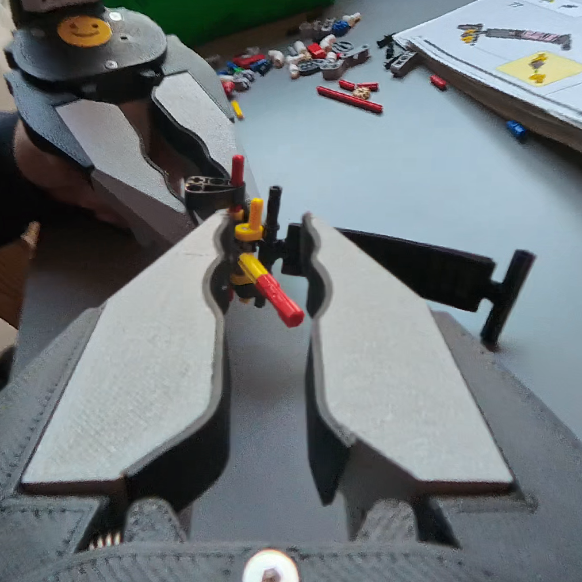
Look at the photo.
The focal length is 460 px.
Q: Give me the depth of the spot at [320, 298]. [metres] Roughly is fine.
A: 0.10 metres
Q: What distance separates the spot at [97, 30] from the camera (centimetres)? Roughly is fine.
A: 22 centimetres
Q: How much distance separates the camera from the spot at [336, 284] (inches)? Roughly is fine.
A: 4 inches
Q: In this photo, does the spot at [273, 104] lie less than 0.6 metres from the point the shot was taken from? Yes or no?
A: yes
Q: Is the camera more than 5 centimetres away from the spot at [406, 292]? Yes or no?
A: yes
